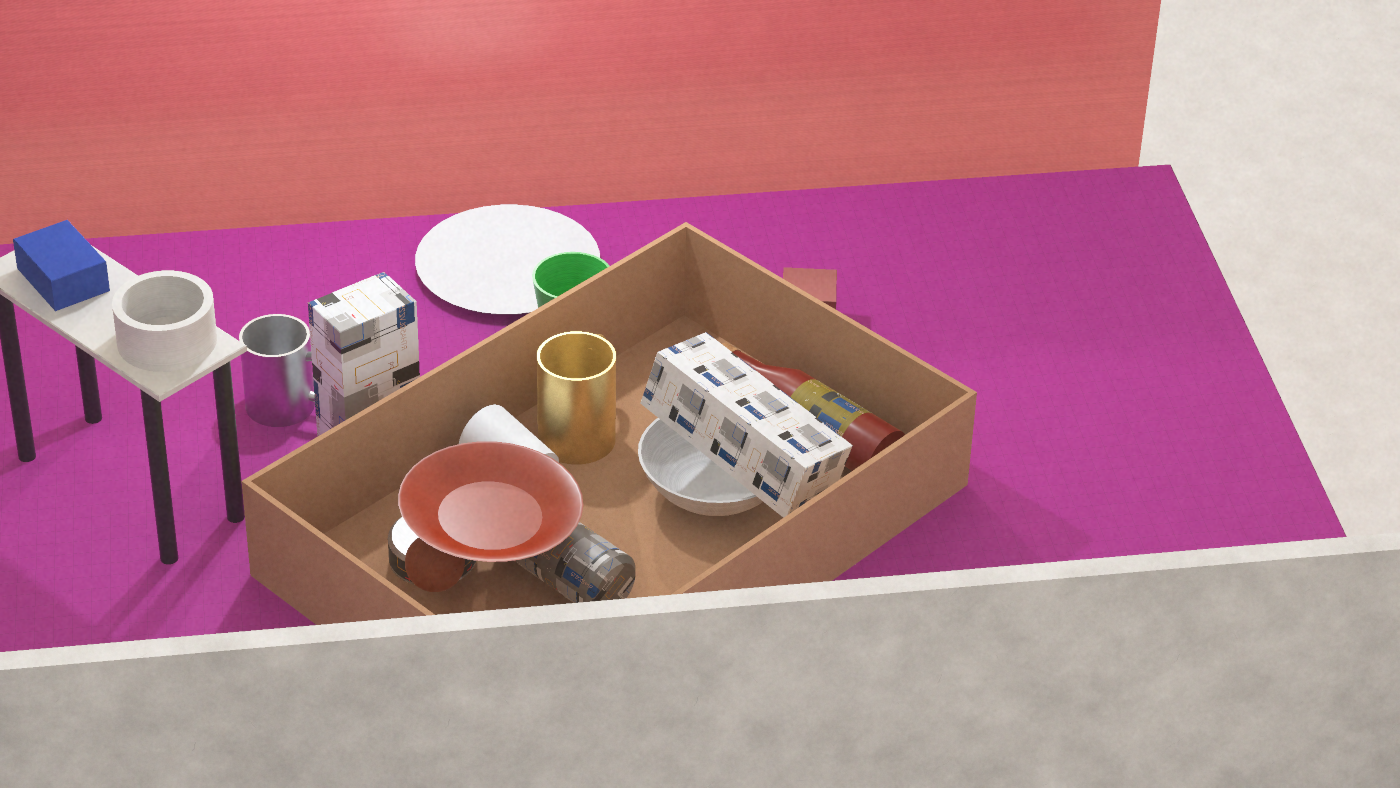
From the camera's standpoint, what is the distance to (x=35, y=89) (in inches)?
133.80

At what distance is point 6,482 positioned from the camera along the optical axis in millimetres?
3042

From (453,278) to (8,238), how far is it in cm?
57.2

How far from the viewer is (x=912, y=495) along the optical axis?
118.01 inches

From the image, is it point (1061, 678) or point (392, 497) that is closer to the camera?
point (1061, 678)

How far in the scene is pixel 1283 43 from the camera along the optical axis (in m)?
5.476

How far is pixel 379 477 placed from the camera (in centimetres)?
301.2

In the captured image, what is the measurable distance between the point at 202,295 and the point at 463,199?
76.7cm

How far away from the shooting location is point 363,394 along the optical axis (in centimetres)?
302.2

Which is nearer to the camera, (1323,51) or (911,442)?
(911,442)

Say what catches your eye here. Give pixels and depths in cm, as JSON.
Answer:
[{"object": "block", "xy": [61, 265], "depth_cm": 289.0}, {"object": "box", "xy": [744, 423], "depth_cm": 293.3}]

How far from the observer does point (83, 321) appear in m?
2.883

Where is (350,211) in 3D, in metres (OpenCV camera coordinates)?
(-0.409, -0.214, 3.566)

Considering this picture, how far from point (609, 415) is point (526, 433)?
0.303 feet

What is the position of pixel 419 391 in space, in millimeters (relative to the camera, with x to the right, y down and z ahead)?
(-276, -2, 2996)

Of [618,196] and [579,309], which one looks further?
[618,196]

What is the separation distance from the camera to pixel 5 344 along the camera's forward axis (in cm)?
297.3

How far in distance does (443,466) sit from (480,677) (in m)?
0.535
